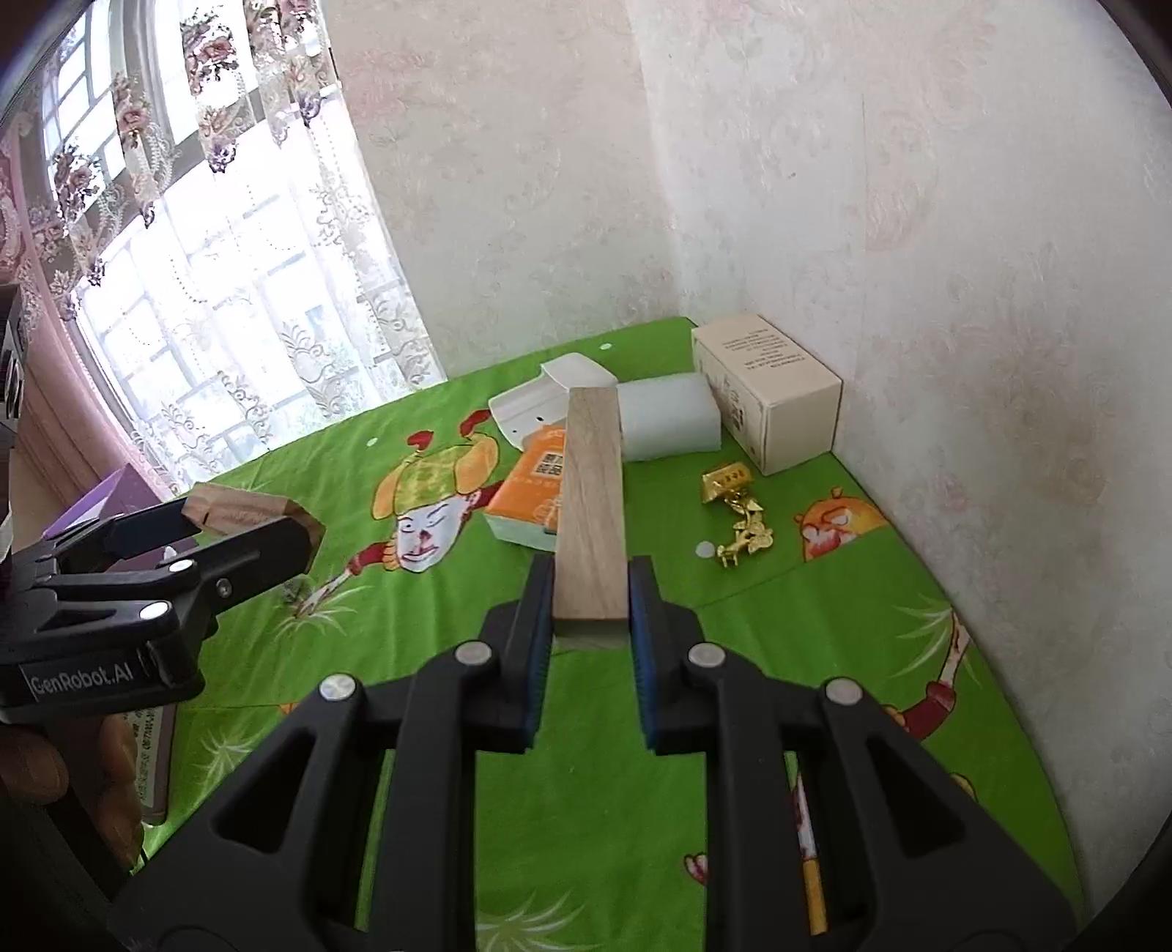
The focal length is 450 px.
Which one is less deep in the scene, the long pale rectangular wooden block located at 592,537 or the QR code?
the long pale rectangular wooden block
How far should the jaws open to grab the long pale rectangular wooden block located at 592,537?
0.018 meters
